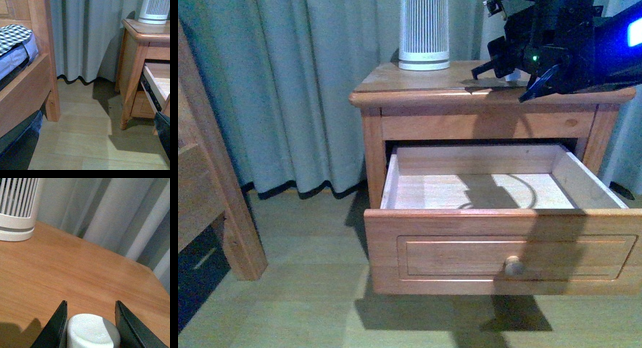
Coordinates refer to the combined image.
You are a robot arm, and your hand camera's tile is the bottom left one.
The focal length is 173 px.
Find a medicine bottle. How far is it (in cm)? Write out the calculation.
Location: (91, 337)
Edge pixels: (67, 341), (119, 345)
Size in the image = sqrt((119 - 67)^2 + (345 - 341)^2) = 52 px
Actual size ≈ 2.4 cm
Distance = focal length * actual size / size in the image = 173 * 2.4 / 52 = 8.0 cm
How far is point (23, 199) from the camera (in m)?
0.248
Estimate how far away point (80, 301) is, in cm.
21.6
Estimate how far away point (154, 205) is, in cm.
41.0
